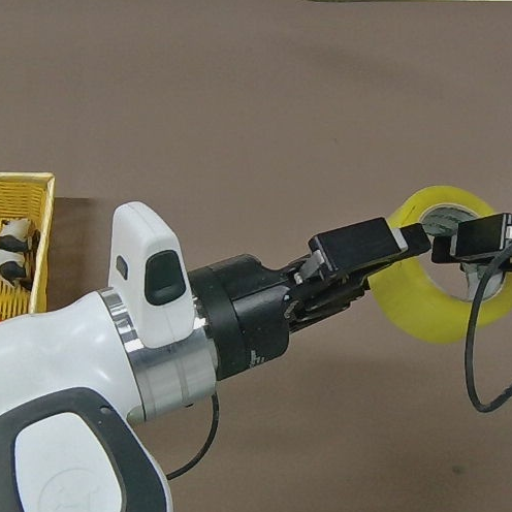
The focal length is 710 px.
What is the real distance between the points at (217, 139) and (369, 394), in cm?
37.3
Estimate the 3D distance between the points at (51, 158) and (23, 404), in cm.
58.6
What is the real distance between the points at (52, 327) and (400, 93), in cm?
62.2
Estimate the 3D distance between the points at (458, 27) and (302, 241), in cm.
35.1
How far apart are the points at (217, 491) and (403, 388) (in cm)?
25.5
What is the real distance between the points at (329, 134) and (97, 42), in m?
0.328
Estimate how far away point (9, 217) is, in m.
0.856
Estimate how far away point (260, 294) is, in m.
0.455
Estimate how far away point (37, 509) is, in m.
0.349
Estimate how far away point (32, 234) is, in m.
0.854
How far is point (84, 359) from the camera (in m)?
0.407
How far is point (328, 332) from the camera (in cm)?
87.0
